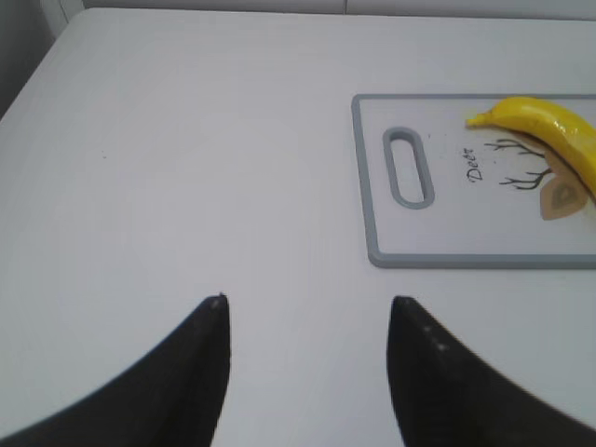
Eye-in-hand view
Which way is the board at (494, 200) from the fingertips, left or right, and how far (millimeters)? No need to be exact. right 177 mm
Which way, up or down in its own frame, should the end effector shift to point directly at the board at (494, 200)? down
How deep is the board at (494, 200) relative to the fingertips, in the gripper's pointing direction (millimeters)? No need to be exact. approx. 306 mm
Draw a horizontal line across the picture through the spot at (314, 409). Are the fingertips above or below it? above
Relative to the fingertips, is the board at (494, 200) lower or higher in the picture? higher
